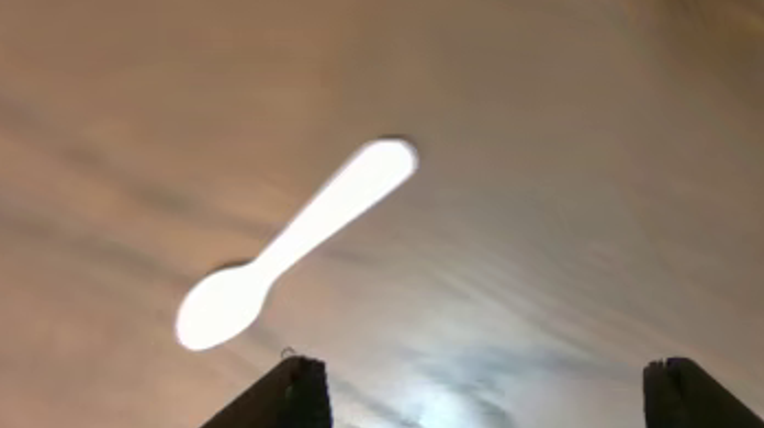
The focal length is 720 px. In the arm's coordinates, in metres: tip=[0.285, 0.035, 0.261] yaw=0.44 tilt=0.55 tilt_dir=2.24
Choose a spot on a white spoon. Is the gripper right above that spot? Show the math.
White spoon: pixel (222, 303)
Spot straight below the gripper: (543, 251)
Error right in the image ≈ -0.175 m
Error up in the image ≈ -0.034 m
Image right, in the arm's axes = (cos(yaw), sin(yaw)) = (cos(0.44), sin(0.44)) = (0.905, 0.426)
Image up, in the arm's axes = (-sin(yaw), cos(yaw)) = (-0.426, 0.905)
Move = error right × image right + error up × image up = -0.175 × (0.905, 0.426) + (-0.034) × (-0.426, 0.905) = (-0.144, -0.105) m
Goal = tip + move = (0.285, 0.035) + (-0.144, -0.105) = (0.141, -0.070) m
Distance to move = √((-0.144)² + (-0.105)²) = 0.178 m
Lined up (within 0.02 m)? 0.178 ≥ 0.02, so no
